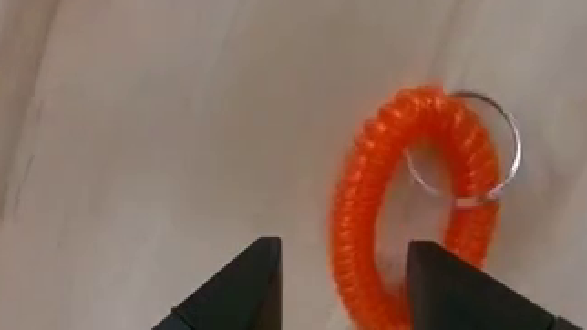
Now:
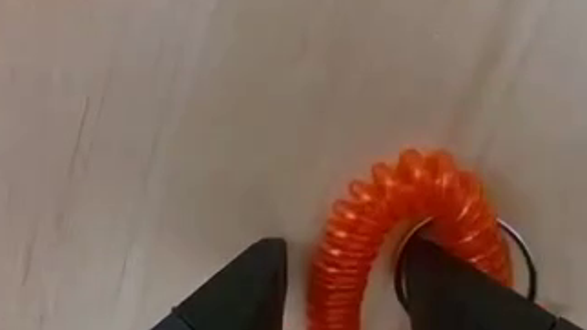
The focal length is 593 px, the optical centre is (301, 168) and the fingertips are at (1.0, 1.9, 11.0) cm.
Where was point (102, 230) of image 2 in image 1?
[131, 211]
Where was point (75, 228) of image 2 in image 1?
[109, 210]
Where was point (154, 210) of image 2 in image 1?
[176, 195]
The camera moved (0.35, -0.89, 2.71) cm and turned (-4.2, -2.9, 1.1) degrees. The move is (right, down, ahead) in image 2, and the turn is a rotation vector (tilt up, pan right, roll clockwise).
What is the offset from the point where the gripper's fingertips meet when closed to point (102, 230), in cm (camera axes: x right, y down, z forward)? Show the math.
In image 1: (131, 211)
Lens distortion: small
Without the rotation = (131, 211) rotated by (4.2, 2.9, -1.1) degrees = (164, 170)
Parallax in x = 164 - 102 = 62 px
Pixels from centre = 164 - 301 = -137 px
Depth = (focal length · move right - pixels from centre · move ahead) / parallax = (593 · 0.35 - (-137) · 2.71) / 62 = (207.55 - (-371.27)) / 62 = 578.82 / 62 = 9.3 cm
Right of the camera = (x - centre x) · depth / focal length = (102 - 301) · 9.3 / 593 = -3.1 cm
Down from the camera = (y - centre y) · depth / focal length = (230 - 168) · 9.3 / 593 = 1.0 cm
From the fingertips = (right, down, depth) - fingertips = (-3.1, 1.0, 9.3) - (1.0, 1.9, 11.0) = (-4.1, -0.9, -1.7) cm
If I closed now, would that point be between the fingertips? maybe
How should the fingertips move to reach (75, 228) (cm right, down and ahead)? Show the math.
In image 1: (109, 210)
Lens distortion: small
Without the rotation = (109, 210) rotated by (4.2, 2.9, -1.1) degrees = (143, 169)
Parallax in x = 143 - 75 = 68 px
Pixels from centre = 143 - 301 = -158 px
Depth = (focal length · move right - pixels from centre · move ahead) / parallax = (593 · 0.35 - (-158) · 2.71) / 68 = (207.55 - (-428.18)) / 68 = 635.73 / 68 = 9.3 cm
Right of the camera = (x - centre x) · depth / focal length = (75 - 301) · 9.3 / 593 = -3.5 cm
Down from the camera = (y - centre y) · depth / focal length = (228 - 168) · 9.3 / 593 = 0.9 cm
From the fingertips = (right, down, depth) - fingertips = (-3.5, 0.9, 9.3) - (1.0, 1.9, 11.0) = (-4.5, -1.0, -1.7) cm
If I closed now, would that point be between the fingertips? maybe
